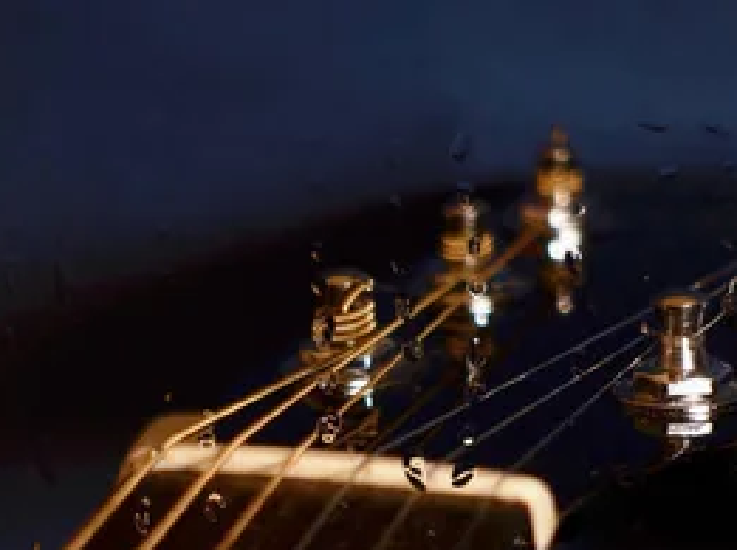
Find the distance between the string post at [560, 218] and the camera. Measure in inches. From where the picture was taken, the string post at [560, 218] is about 15.1 in away.
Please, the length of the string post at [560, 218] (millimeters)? Measured along its longest side, the string post at [560, 218] is about 23 mm.
